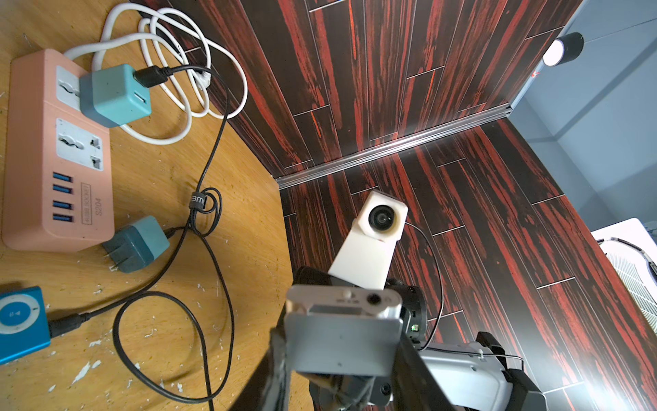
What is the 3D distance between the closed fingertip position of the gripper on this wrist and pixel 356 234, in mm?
87

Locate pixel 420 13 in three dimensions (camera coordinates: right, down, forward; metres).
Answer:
(0.181, -0.395, 0.498)

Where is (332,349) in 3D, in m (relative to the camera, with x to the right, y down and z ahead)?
(-0.001, 0.048, 0.083)

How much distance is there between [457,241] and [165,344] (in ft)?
2.541

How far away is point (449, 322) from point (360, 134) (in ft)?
2.060

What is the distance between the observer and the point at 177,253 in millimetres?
307

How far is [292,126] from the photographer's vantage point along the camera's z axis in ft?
2.272

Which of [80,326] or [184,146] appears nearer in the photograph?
[80,326]

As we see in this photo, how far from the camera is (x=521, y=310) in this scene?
0.667 metres

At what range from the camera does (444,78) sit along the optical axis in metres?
0.684

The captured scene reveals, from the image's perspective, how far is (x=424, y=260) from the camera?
29.53 inches

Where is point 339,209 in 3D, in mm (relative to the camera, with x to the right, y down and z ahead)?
(14, 6, 855)

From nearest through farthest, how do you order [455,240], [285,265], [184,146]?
1. [184,146]
2. [285,265]
3. [455,240]

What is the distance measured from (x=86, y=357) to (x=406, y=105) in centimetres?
82.1

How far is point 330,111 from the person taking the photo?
67.8 cm

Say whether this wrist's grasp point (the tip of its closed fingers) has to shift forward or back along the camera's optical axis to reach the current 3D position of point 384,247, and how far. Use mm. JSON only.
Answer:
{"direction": "forward", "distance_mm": 78}

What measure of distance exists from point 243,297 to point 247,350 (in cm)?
8.5

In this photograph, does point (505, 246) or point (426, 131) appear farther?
point (426, 131)

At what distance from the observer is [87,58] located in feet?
0.831

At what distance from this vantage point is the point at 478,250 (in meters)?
0.739

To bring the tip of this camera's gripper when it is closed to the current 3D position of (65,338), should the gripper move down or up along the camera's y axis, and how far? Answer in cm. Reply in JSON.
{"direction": "down", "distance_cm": 4.3}

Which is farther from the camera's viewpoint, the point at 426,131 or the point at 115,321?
the point at 426,131

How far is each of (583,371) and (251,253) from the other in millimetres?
894

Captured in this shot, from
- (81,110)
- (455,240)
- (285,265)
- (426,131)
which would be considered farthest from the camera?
(426,131)

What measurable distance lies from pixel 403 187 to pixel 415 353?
0.811 meters

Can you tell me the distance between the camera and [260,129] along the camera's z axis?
2.182 ft

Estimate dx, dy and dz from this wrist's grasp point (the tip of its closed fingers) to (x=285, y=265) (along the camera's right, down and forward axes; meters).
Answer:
(-0.155, 0.113, 0.612)
